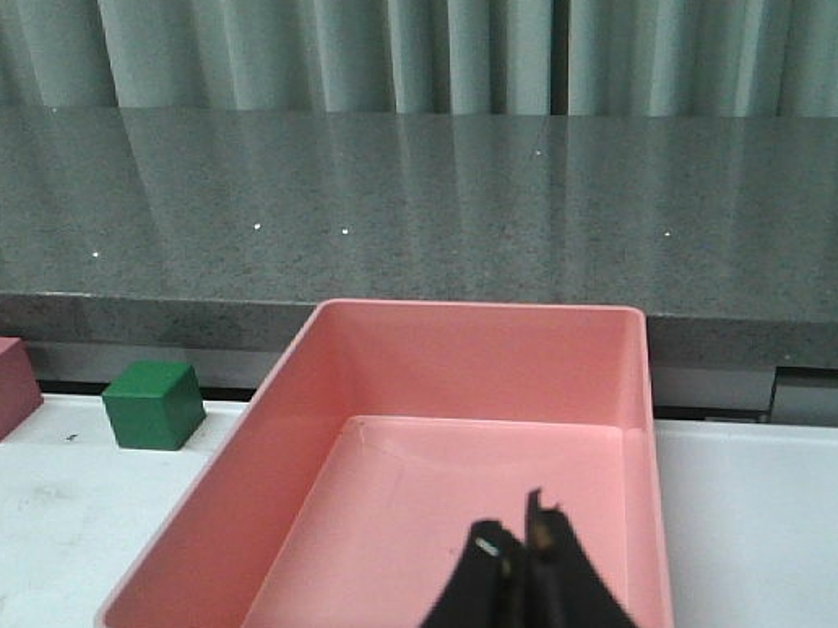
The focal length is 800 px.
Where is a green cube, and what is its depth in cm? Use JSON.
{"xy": [151, 401], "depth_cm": 58.7}
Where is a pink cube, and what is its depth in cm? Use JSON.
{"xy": [21, 398], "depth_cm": 64.7}
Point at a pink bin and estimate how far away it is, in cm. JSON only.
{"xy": [408, 422], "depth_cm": 62.8}
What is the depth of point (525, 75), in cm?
113.1
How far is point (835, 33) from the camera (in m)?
1.08
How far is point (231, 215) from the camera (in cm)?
78.0
